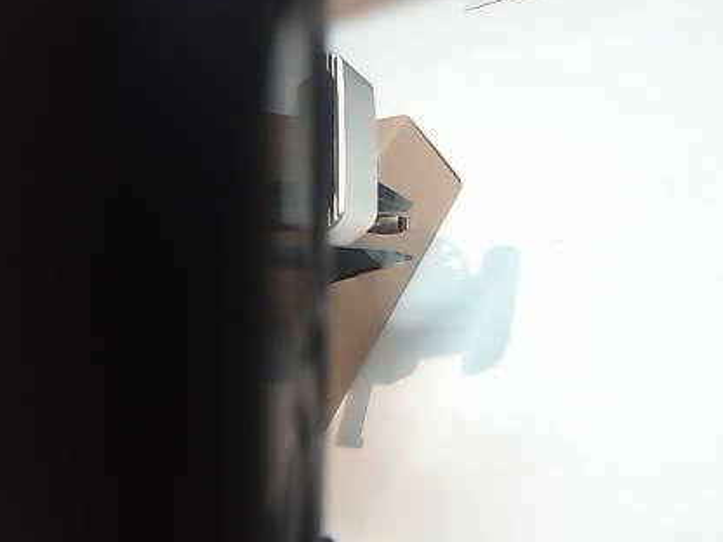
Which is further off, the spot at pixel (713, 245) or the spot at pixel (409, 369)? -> spot at pixel (409, 369)
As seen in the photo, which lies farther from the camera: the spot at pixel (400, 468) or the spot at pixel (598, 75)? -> spot at pixel (598, 75)
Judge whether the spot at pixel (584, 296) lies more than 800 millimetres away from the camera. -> No.
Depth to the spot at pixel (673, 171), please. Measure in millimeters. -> 410
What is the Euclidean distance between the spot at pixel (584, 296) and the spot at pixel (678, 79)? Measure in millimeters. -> 152
